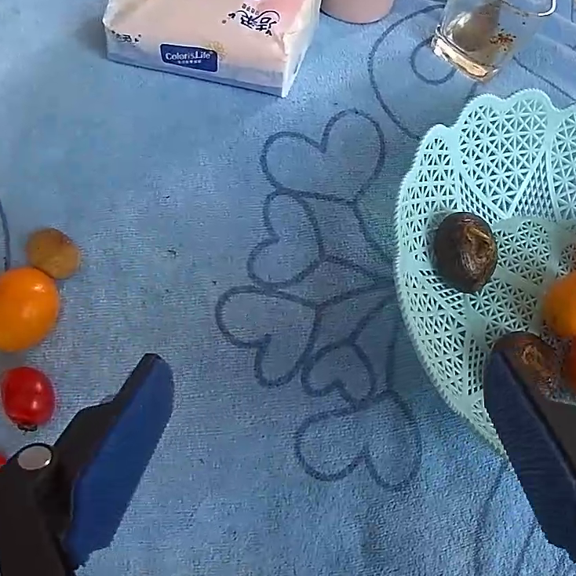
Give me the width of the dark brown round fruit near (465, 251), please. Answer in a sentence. To grasp the dark brown round fruit near (465, 251), the gripper must open about 3.3 cm.
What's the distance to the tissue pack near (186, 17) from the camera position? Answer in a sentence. The camera is separated from the tissue pack near (186, 17) by 25.8 cm.
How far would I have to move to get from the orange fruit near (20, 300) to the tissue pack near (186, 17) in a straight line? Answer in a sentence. The 3D distance between the orange fruit near (20, 300) and the tissue pack near (186, 17) comes to 18.2 cm.
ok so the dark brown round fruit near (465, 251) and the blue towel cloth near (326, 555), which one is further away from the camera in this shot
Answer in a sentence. From the camera's viewpoint, the farther of the dark brown round fruit near (465, 251) and the blue towel cloth near (326, 555) is the dark brown round fruit.
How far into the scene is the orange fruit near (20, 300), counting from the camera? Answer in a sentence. From the viewpoint of this photo, the orange fruit near (20, 300) is 19.2 cm away.
